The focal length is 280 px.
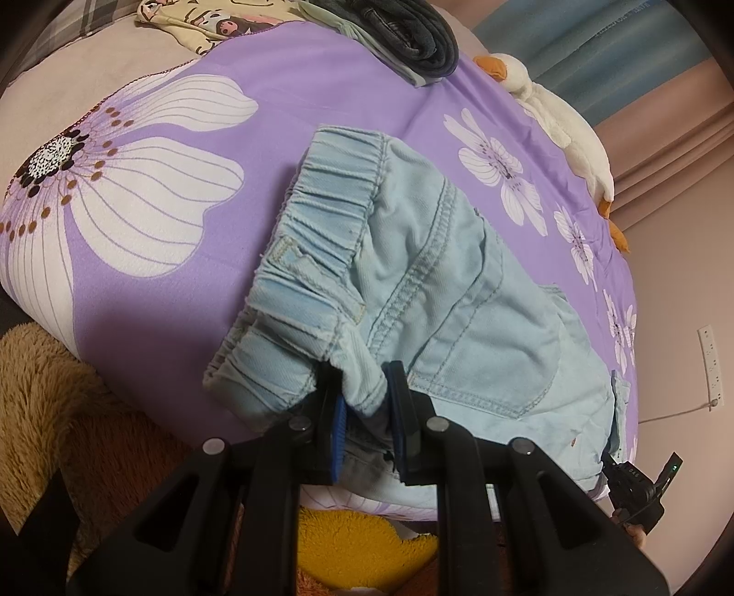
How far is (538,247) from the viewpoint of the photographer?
31.6cm

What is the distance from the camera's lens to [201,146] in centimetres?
10.8

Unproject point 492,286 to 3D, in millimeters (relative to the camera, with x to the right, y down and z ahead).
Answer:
(64, -7, 136)

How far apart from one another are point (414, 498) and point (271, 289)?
119 millimetres

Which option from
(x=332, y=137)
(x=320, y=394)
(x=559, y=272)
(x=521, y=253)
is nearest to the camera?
(x=320, y=394)

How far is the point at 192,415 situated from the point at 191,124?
0.143 m

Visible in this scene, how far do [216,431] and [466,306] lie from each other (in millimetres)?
125

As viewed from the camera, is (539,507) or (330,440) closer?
(539,507)

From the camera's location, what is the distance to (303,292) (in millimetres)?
93

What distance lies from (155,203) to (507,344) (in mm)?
191

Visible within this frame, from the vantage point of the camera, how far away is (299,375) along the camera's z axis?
3.52 inches

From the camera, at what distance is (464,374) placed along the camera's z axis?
14.0cm

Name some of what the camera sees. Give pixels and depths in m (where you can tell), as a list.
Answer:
- cartoon-print cloth (206, 23)
- purple flowered bed cover (285, 92): 0.158 m
- white plush duck (573, 133): 0.583 m
- folded dark garment (413, 36)

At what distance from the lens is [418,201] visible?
124 mm

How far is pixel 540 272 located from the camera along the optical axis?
0.288 meters

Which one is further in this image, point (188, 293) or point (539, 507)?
point (188, 293)

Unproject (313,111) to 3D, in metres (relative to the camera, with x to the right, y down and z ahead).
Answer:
(-0.039, -0.134, 0.165)

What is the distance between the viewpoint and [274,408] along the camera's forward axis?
0.088 meters
